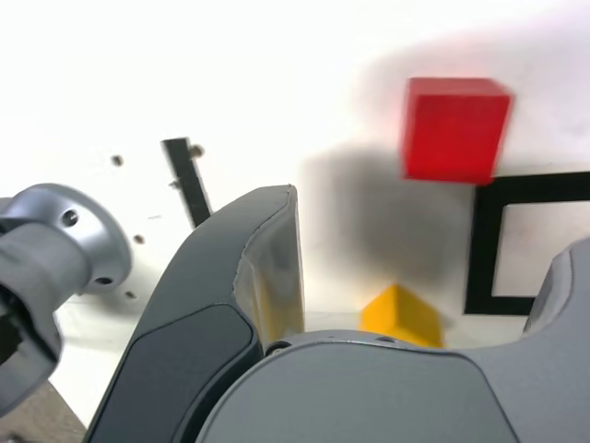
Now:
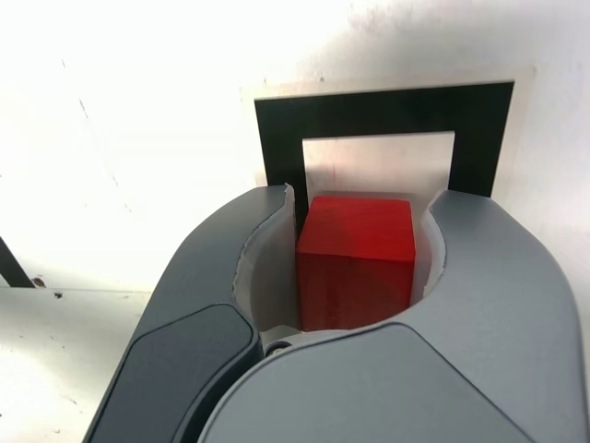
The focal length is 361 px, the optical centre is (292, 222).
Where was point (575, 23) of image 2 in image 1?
out of view
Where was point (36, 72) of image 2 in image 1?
[309, 160]
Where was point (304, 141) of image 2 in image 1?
[507, 206]
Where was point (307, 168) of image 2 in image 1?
[505, 224]
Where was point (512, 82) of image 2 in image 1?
out of view
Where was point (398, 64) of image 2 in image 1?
out of view
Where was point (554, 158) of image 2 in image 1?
out of view
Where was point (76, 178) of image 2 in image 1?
[313, 230]
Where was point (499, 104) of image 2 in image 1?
out of view
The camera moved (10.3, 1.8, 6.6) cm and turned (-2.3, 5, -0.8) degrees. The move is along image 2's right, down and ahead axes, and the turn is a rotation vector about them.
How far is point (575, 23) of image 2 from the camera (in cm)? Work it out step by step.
Match in image 1: out of view, so can't triangulate
Depth ≈ 11.8 cm
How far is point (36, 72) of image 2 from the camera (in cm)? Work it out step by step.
Match in image 1: (309, 160)
Lens distortion: small
Corrected for the turn = (309, 160) rotated by (2.3, -5, 0.8) degrees = (278, 145)
Shift in x = 278 − 36 = 242 px
Pixels from centre = 278 − 292 = -14 px
Depth = (focal length × move right − pixels from centre × move ahead) ÷ shift = (361 × 10.3 − (-14) × 6.6) ÷ 242 = (3718.3 − (-92.4)) ÷ 242 = 3810.7 ÷ 242 = 15.7 cm
